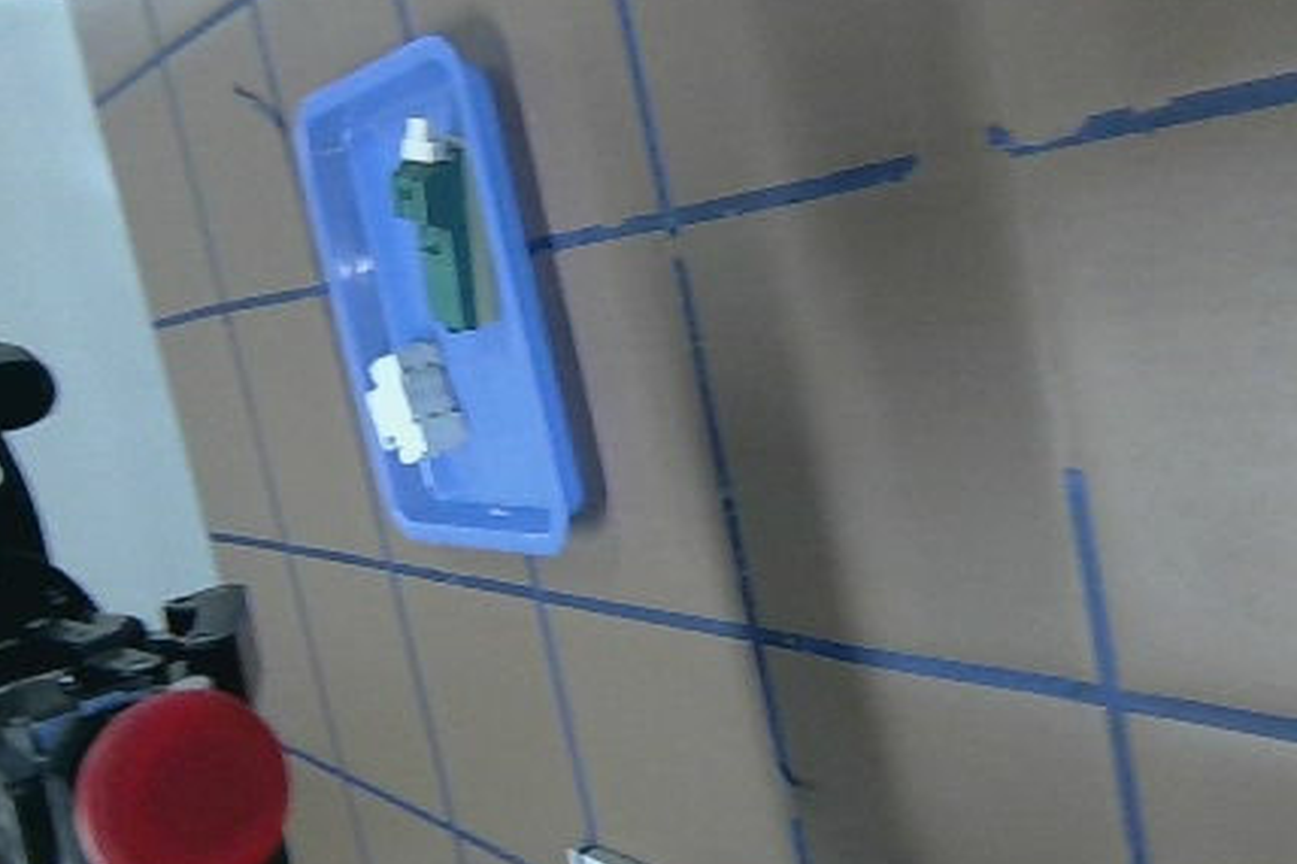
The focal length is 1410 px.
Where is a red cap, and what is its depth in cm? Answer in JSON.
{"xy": [180, 780], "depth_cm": 33.9}
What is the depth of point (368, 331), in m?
1.011
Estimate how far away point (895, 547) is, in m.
0.689
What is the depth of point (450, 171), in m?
0.867
